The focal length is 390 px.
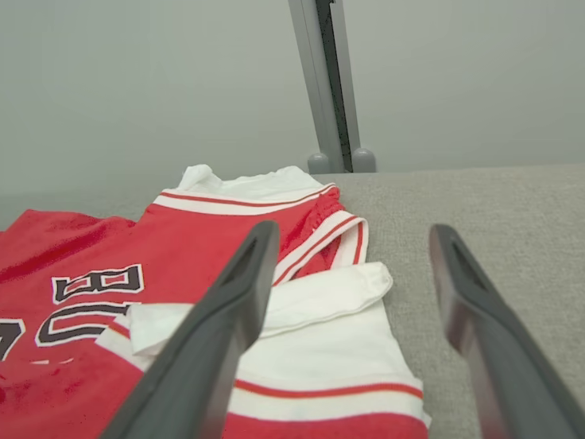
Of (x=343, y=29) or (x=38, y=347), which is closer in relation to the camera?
(x=38, y=347)

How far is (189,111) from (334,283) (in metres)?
0.54

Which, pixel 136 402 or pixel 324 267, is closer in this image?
pixel 136 402

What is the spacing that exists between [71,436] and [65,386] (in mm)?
32

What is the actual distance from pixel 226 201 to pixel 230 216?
21mm

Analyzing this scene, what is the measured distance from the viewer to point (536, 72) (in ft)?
1.65

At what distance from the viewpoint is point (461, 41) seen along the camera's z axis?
0.51 meters

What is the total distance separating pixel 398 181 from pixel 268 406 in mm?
226

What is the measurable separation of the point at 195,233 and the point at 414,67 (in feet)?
1.37

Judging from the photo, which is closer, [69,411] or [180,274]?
[69,411]

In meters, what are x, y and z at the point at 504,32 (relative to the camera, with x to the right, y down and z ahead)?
(0.284, -0.255, 0.485)

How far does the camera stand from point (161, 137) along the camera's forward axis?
2.349 ft

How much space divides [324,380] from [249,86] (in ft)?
1.76

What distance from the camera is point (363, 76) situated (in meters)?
0.58

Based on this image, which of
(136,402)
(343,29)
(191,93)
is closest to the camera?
(136,402)

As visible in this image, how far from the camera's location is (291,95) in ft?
2.01

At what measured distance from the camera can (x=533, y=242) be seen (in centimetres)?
22.6

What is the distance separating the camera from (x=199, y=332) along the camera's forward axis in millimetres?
75

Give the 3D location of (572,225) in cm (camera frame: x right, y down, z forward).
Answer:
(18.3, 0.4, 23.1)

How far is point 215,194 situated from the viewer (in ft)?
1.14

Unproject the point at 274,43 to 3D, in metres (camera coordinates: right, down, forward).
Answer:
(-0.025, -0.254, 0.570)

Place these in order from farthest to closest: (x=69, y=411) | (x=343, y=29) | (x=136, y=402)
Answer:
(x=343, y=29) → (x=69, y=411) → (x=136, y=402)

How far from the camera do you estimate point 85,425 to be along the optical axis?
0.588 ft
